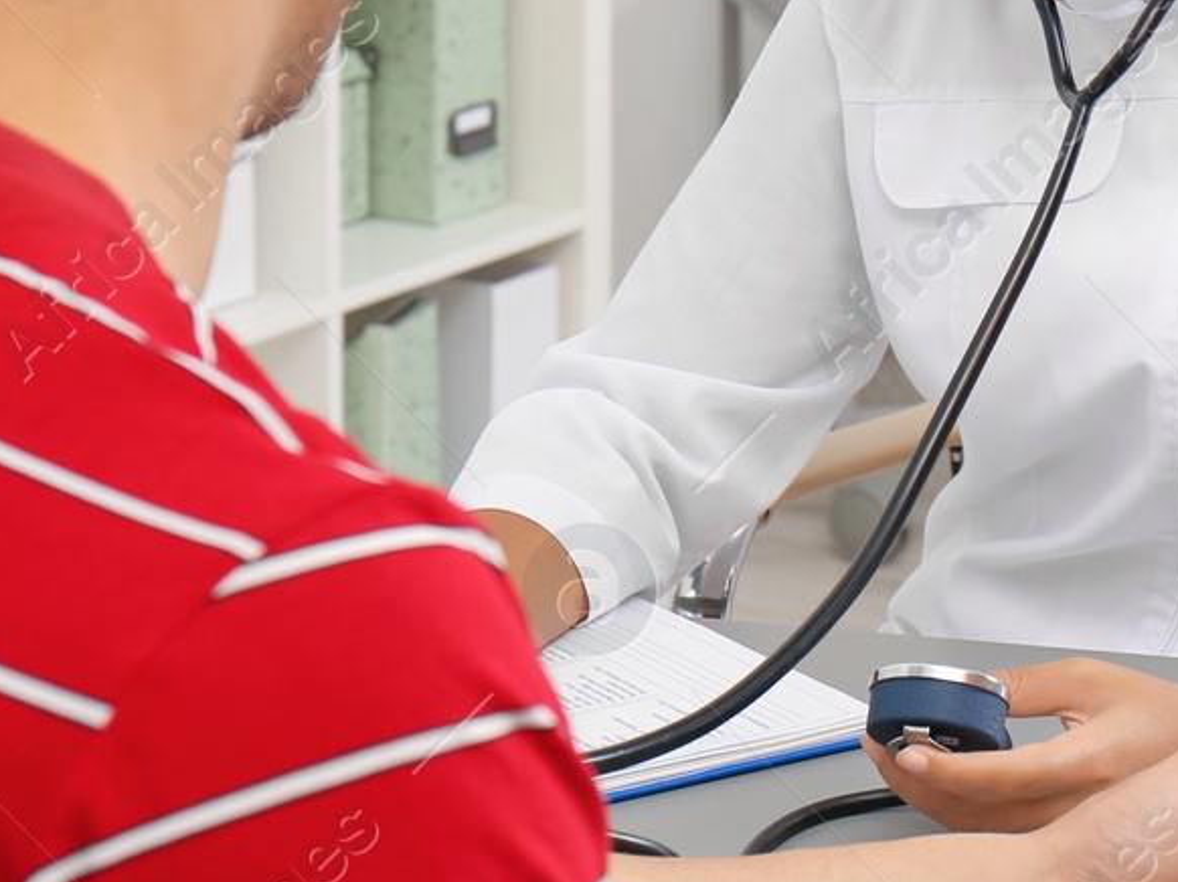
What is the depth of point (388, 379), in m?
2.520
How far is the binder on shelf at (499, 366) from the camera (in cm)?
257.4
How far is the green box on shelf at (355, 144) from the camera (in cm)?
250.9
